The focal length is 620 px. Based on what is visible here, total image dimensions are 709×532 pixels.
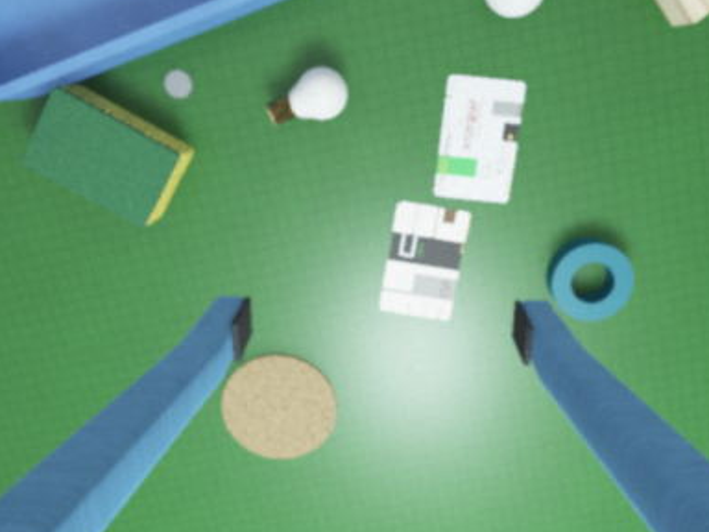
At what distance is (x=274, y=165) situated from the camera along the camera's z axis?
449 millimetres

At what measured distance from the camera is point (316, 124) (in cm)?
43.9

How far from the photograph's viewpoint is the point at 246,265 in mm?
474

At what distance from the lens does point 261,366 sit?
0.495 meters

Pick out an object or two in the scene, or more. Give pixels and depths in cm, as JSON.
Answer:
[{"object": "coin", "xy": [178, 84], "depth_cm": 43.3}, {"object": "coaster", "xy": [279, 405], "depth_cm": 50.4}, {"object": "sponge", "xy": [106, 154], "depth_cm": 41.7}, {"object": "card", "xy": [479, 137], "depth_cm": 43.5}, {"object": "bulb", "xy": [311, 96], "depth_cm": 40.1}]

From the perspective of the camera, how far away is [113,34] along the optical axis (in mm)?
424

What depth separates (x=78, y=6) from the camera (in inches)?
16.50

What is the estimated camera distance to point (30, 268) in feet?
1.584

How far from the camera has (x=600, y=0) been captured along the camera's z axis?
1.324 feet
